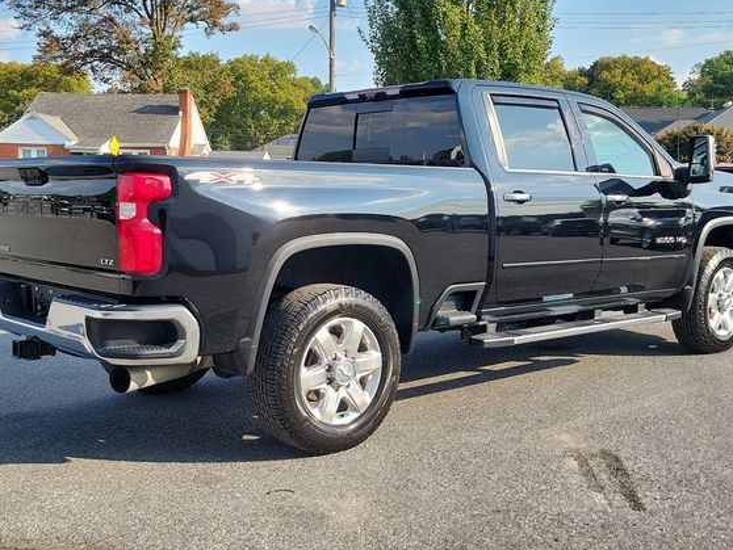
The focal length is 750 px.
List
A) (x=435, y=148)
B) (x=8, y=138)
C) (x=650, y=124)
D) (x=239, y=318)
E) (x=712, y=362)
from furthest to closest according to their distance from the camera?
(x=650, y=124) → (x=8, y=138) → (x=712, y=362) → (x=435, y=148) → (x=239, y=318)

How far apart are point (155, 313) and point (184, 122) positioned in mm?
45232

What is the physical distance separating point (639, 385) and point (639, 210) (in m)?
1.23

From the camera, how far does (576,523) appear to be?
3.14 meters

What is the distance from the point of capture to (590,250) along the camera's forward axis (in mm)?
5016

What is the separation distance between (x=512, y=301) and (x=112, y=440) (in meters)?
2.50

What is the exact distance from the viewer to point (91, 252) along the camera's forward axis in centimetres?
347

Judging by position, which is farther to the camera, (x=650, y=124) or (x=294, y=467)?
(x=650, y=124)

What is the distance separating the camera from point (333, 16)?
27.2 m

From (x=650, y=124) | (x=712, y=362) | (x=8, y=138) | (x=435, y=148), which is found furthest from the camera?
(x=650, y=124)

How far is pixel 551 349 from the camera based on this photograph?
642 centimetres

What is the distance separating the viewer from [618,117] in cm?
552

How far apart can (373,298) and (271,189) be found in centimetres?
84

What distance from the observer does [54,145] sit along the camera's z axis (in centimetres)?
4599

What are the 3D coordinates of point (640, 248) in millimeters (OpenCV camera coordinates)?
(1954, -188, 5373)

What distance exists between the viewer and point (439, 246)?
165 inches

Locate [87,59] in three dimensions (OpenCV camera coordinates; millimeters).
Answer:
(-18838, -14537, 50114)

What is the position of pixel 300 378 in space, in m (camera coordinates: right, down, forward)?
(-0.33, 0.51, 3.70)

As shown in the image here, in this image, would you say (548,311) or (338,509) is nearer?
(338,509)

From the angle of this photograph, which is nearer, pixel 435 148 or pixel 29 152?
pixel 435 148

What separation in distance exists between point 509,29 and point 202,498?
94.9 ft

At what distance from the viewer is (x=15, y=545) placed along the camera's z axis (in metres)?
2.90

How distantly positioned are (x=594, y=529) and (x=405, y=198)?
188cm
